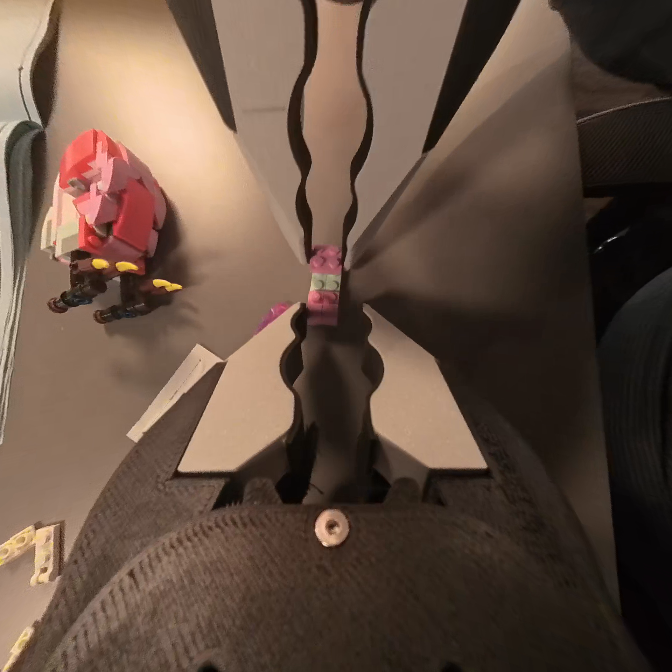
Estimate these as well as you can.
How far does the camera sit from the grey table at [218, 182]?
17.5 centimeters

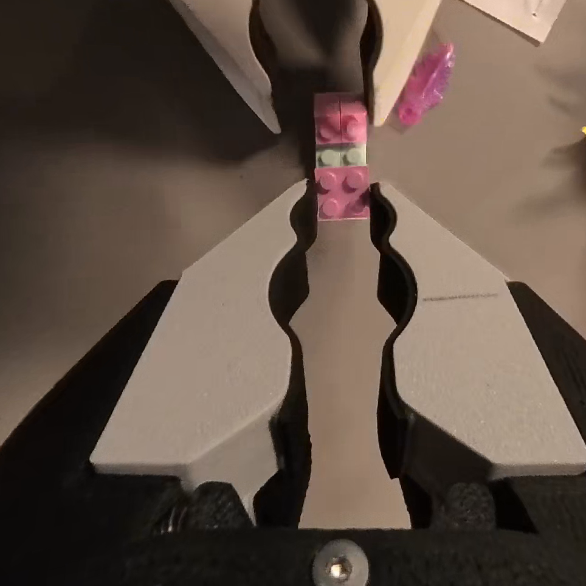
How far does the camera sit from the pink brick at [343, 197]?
14.3 centimeters

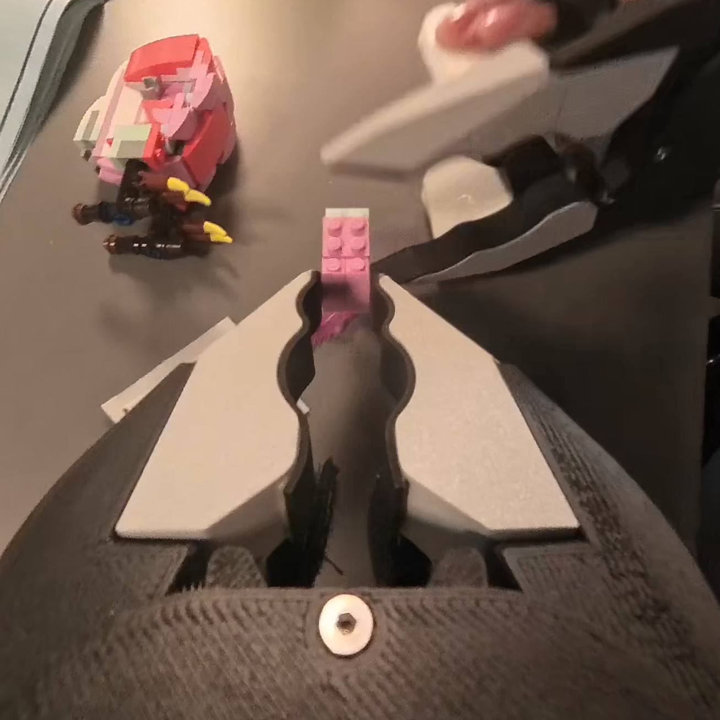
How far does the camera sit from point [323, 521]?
16.5 centimeters

